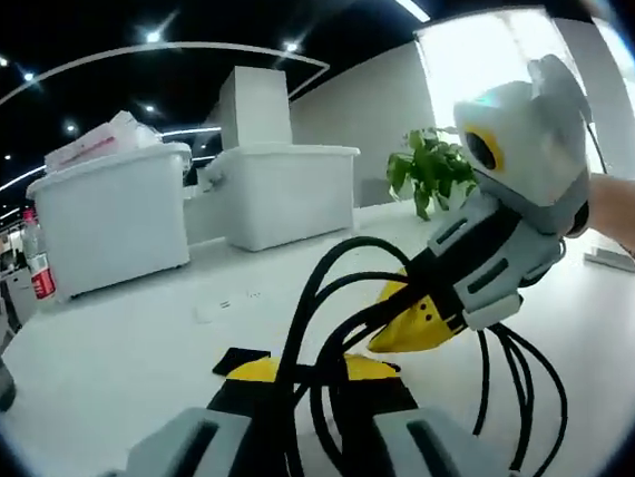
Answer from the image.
Input: Hey, which is nearer the camera, pixel [271, 81] or pixel [409, 101]?
Output: pixel [409, 101]
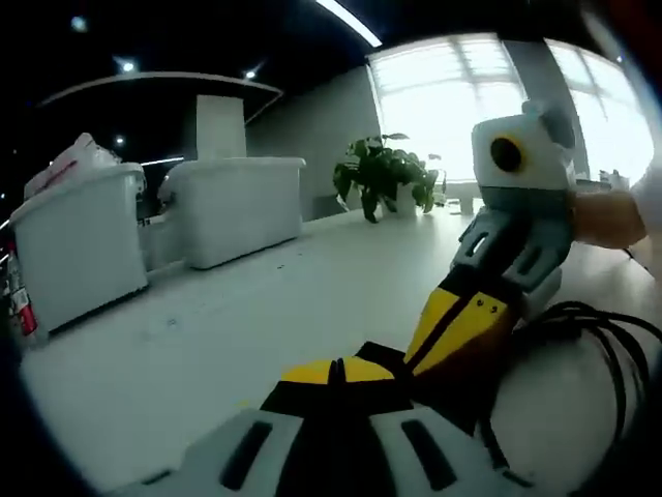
Input: Hey, which is nearer the camera, pixel [277, 332] or pixel [299, 127]?
Output: pixel [277, 332]
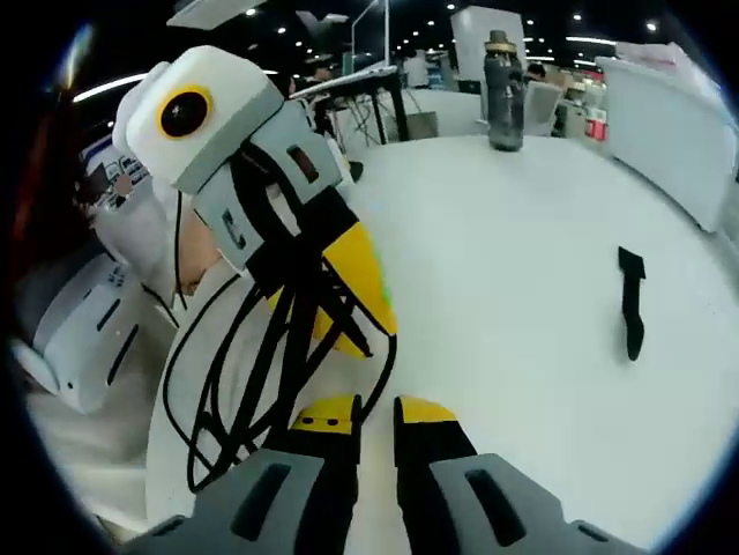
Input: Hey, which is nearer the camera, pixel [435, 319] or pixel [357, 236]?
Output: pixel [357, 236]
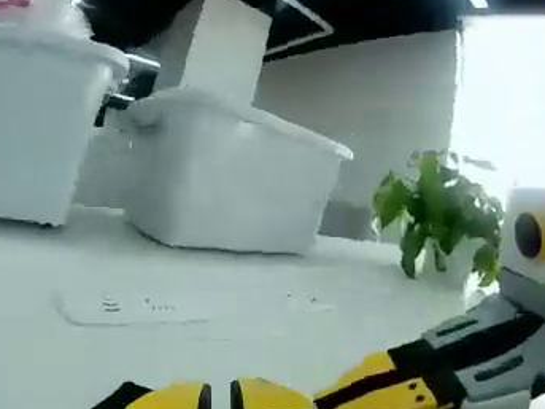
Input: Hey, which is nearer the camera, pixel [32, 287] or pixel [437, 5]?
Output: pixel [32, 287]
